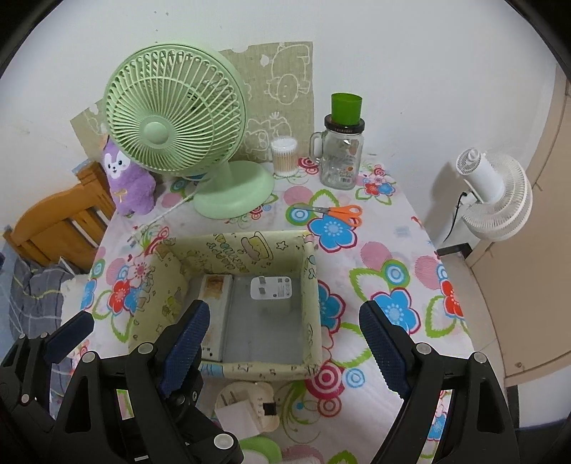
**Question:** Please report the distance between the lens and the point at (404, 86). Measure in inches. Leave out the unit.
**Answer:** 14.3

**Question:** Guess how far the point at (309, 206) is from the lens. Measure in inches. Leave out the unit.
**Answer:** 16.0

**Question:** Is the point at (308, 185) farther from the camera than the point at (192, 287), or is it the other way around?
**Answer:** point at (308, 185)

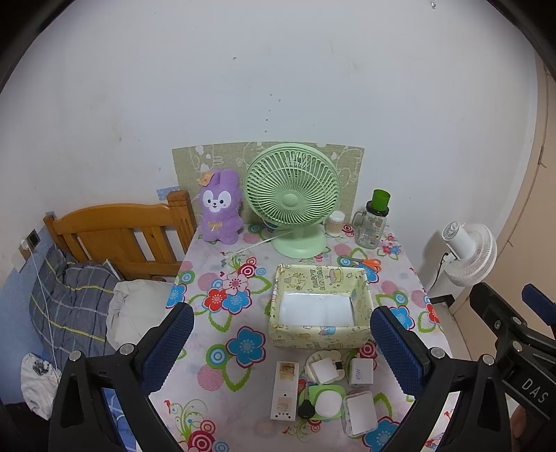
**Question:** Please report the distance between the lens and the point at (292, 232). Measure in inches. Leave out the unit.
**Answer:** 25.4

**Question:** Guess how far the point at (321, 208) is from the lens. Measure in inches. Leave out the unit.
**Answer:** 18.4

**Question:** Is the point at (206, 320) farther from the camera than the point at (417, 141), or is it the other way around?
**Answer:** point at (417, 141)

